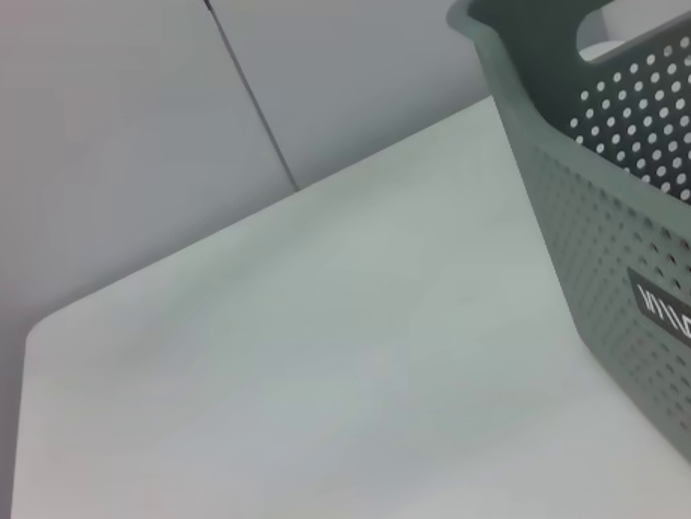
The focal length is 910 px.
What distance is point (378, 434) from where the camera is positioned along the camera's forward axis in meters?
0.495

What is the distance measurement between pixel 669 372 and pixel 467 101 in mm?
540

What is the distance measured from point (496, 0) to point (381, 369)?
0.734 feet

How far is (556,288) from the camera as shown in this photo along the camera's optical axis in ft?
1.767

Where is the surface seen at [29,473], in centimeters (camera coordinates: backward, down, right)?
(-60.2, 13.9, -20.5)

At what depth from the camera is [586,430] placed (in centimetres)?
43.6

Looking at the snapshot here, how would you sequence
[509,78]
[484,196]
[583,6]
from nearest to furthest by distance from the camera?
[509,78] < [583,6] < [484,196]

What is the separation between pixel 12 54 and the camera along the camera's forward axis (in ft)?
2.416

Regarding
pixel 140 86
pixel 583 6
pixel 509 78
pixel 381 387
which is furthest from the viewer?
pixel 140 86

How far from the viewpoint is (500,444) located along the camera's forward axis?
0.451m

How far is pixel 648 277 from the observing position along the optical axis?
1.079 feet

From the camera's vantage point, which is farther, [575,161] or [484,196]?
[484,196]

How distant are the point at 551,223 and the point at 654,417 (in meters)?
0.097

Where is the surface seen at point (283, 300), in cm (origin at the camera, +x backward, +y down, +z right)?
(-65.7, 2.9, -4.5)

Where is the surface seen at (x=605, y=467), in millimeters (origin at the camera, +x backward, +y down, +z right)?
(-413, 94, 118)

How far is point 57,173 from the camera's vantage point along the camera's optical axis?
78.0 centimetres

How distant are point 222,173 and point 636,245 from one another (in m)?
0.546

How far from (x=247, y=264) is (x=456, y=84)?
0.275 metres

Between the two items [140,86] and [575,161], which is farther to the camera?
[140,86]

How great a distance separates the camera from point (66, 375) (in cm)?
69.4

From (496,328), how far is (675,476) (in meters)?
0.156

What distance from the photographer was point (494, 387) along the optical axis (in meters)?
0.488

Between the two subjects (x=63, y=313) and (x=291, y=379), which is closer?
(x=291, y=379)
